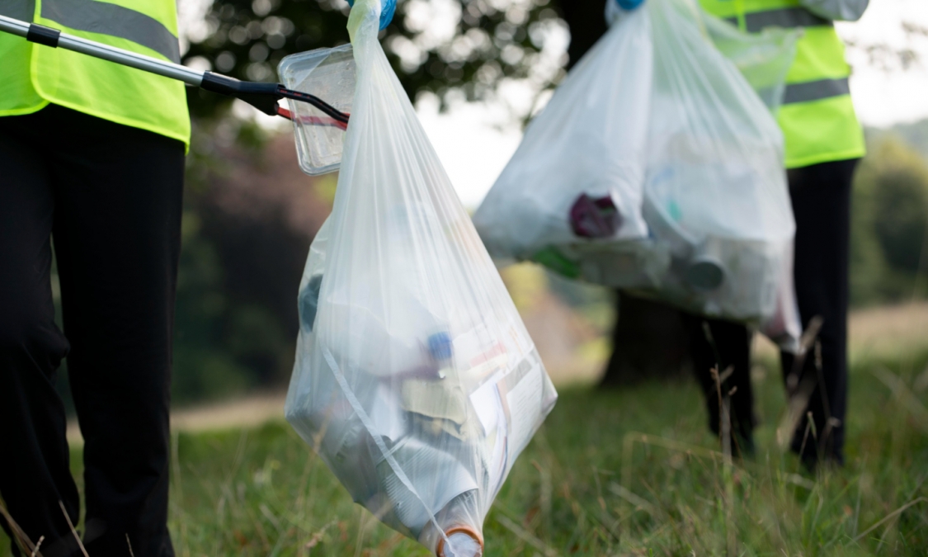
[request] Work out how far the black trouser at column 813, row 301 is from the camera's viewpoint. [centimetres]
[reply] 278 cm
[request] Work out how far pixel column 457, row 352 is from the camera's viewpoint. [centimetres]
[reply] 196 cm
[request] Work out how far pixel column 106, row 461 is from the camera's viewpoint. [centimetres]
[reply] 217 cm
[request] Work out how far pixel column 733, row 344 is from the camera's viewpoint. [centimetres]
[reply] 293 cm
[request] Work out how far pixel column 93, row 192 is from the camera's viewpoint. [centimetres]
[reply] 212 cm
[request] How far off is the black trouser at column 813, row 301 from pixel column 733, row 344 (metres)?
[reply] 0.24 m
